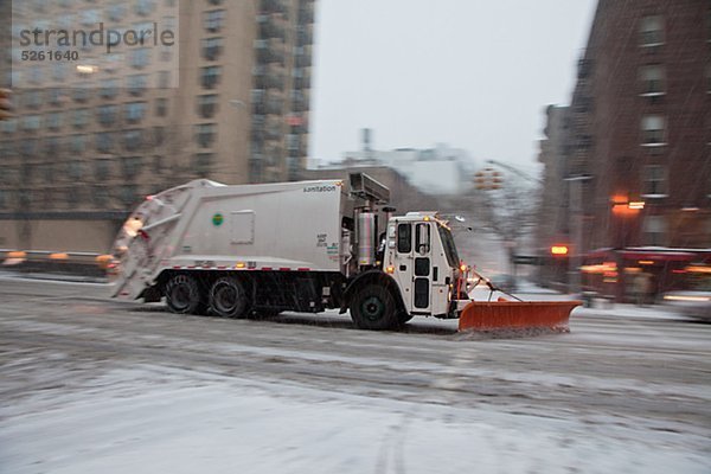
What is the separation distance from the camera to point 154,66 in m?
46.0

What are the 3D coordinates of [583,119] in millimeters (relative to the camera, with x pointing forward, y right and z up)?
(39125, 16463, 8510)

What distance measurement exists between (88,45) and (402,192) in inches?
1259

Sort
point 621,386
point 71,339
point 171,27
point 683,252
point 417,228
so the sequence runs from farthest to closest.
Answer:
1. point 171,27
2. point 683,252
3. point 417,228
4. point 71,339
5. point 621,386

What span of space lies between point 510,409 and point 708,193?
2835 cm

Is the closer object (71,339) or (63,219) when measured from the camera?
(71,339)

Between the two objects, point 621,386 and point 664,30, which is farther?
point 664,30

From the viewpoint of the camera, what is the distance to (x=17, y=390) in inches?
231

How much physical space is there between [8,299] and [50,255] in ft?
79.5

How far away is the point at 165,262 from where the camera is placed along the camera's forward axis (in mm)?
13898

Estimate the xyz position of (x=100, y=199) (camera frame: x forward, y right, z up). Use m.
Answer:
(38.34, -18.06, 2.64)

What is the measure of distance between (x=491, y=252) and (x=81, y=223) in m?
37.6

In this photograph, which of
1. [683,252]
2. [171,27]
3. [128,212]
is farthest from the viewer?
[171,27]

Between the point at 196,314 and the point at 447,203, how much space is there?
41200mm

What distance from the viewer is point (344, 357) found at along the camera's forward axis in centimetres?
825

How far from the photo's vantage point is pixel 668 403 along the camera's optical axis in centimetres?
589

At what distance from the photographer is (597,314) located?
18875mm

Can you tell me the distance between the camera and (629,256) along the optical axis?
28.3m

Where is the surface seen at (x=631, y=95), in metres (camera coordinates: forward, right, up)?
(30.19, 15.34, 7.89)

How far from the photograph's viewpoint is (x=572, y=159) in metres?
35.7

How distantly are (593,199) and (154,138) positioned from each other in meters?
28.9

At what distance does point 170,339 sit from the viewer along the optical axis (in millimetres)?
9578

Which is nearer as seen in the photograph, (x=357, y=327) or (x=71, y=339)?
(x=71, y=339)
